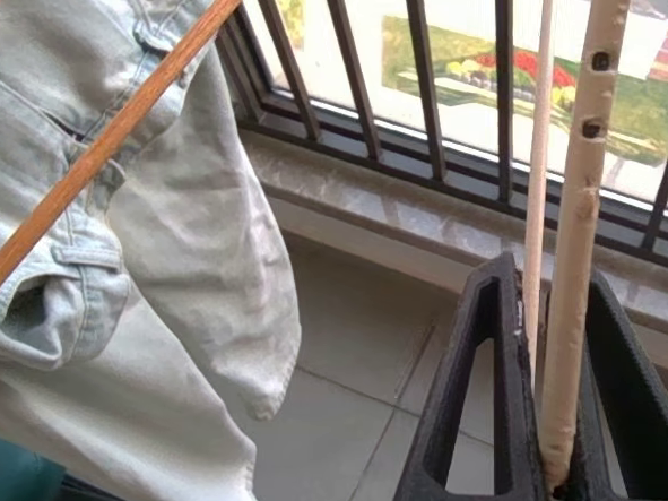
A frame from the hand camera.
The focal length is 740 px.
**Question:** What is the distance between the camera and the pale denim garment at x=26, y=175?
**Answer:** 0.495 m

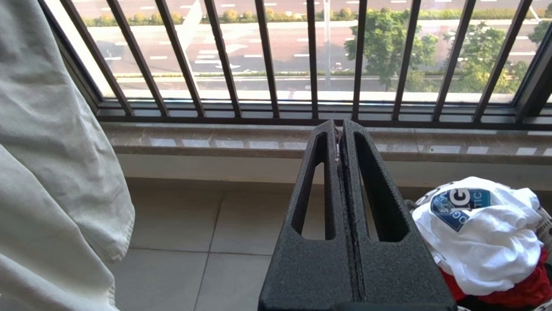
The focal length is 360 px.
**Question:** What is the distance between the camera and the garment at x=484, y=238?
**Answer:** 0.796 m

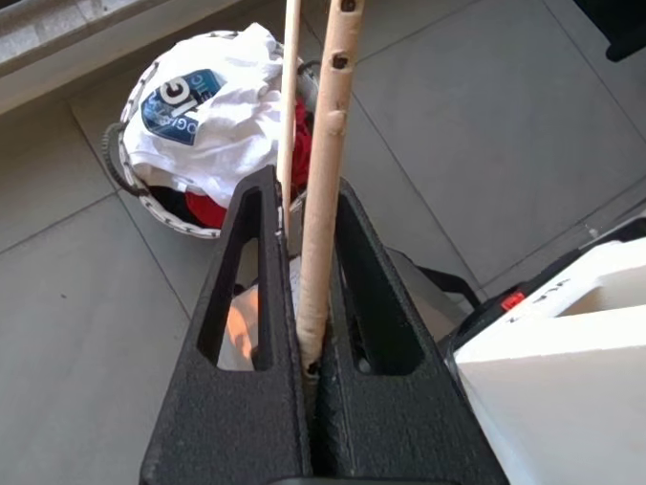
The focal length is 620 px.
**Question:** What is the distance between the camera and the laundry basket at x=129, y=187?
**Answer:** 1.001 m

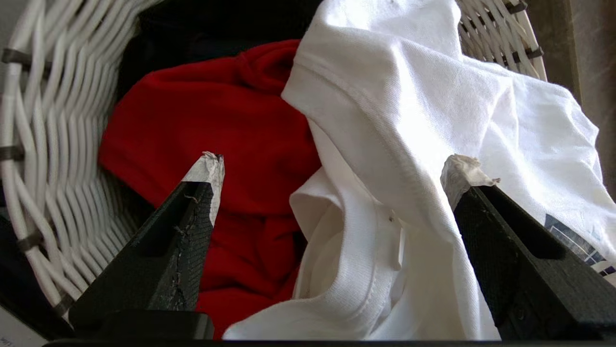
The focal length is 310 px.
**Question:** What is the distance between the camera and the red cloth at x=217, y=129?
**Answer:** 0.196 m

